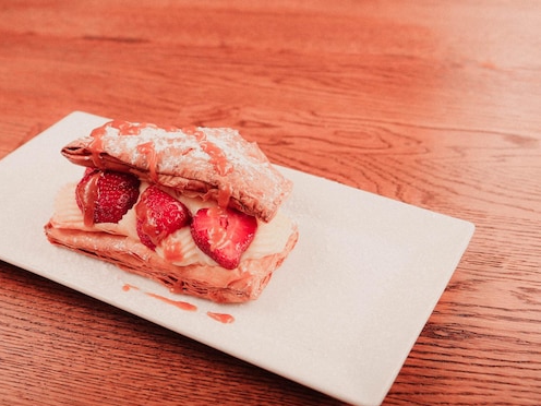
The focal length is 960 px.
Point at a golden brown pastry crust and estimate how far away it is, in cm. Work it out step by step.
Position in the image: (171, 273)
Opposite edges: (47, 236), (267, 282)
Apparent span = √((267 - 47)² + (282 - 236)²) = 225 px
Physical span ≈ 12.0 cm
Depth = focal length · physical span / apparent span = 960 · 12.0 / 225 = 51.2 cm
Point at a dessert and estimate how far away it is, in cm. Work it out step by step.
Position in the image: (178, 209)
Opposite edges: (67, 184), (296, 239)
Apparent span = √((296 - 67)² + (239 - 184)²) = 236 px
Physical span ≈ 12.5 cm
Depth = focal length · physical span / apparent span = 960 · 12.5 / 236 = 50.8 cm
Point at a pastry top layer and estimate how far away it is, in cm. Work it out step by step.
Position in the image: (189, 162)
Opposite edges: (64, 146), (291, 186)
Apparent span = √((291 - 64)² + (186 - 146)²) = 230 px
Physical span ≈ 12.2 cm
Depth = focal length · physical span / apparent span = 960 · 12.2 / 230 = 50.9 cm
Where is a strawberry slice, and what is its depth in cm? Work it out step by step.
Position in the image: (223, 234)
Opposite edges: (192, 221), (249, 245)
Apparent span = √((249 - 192)² + (245 - 221)²) = 62 px
Physical span ≈ 3.2 cm
Depth = focal length · physical span / apparent span = 960 · 3.2 / 62 = 49.5 cm
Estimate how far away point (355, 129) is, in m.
0.67
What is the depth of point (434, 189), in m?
0.60
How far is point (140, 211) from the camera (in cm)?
51.7
